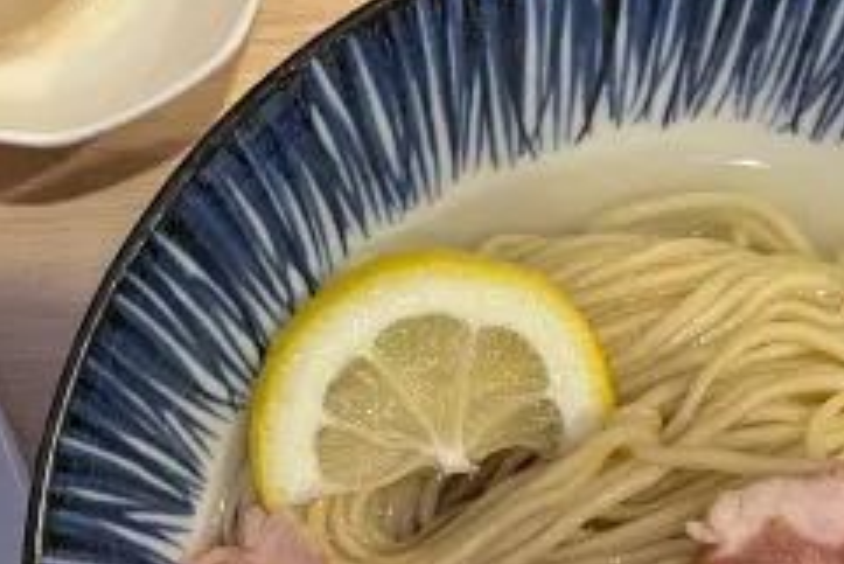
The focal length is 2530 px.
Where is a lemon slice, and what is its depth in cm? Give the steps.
Location: (422, 376)
Edge pixels: (250, 418), (593, 334)
Size in the image = sqrt((593 - 250)^2 + (418 - 334)^2) = 353 px
Actual size: about 5.2 cm
Distance from the camera = focal length * actual size / size in the image = 2530 * 5.2 / 353 = 37.3 cm
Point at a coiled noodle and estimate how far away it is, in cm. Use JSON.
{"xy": [695, 411], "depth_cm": 40.7}
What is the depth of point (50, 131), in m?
0.394
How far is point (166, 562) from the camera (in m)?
0.359
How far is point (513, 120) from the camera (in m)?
0.374
